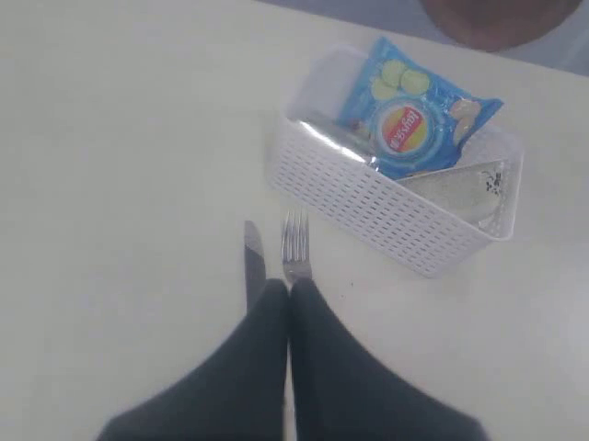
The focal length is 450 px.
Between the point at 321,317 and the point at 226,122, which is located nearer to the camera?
the point at 321,317

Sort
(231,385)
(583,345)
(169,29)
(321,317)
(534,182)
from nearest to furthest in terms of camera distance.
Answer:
(231,385) → (321,317) → (583,345) → (169,29) → (534,182)

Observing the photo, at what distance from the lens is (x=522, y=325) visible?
1.473 ft

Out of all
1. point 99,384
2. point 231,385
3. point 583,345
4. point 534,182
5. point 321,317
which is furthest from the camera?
point 534,182

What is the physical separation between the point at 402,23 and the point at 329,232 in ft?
1.506

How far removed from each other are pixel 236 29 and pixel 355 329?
0.399 metres

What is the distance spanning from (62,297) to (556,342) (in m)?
0.447

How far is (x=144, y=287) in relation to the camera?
34.9cm

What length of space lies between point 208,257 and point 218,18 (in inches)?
13.55

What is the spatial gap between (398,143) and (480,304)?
18.0 cm

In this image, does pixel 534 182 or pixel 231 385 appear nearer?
pixel 231 385

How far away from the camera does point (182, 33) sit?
0.539m

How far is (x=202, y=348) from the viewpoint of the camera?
0.336 metres

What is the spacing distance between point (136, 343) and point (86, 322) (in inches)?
1.46

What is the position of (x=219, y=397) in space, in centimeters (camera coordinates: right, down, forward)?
(-1.0, 2.7, 6.2)

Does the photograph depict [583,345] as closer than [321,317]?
No

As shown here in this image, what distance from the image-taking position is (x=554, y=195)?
1.956ft

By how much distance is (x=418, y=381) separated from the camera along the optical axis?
0.376 m

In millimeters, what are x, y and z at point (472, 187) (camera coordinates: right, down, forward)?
(174, -12, 443)

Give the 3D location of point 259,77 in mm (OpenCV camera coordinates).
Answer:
(-39, -146, 539)

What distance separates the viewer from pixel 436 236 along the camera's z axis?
388 mm

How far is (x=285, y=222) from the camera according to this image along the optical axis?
42.6 centimetres

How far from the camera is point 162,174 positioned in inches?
16.31
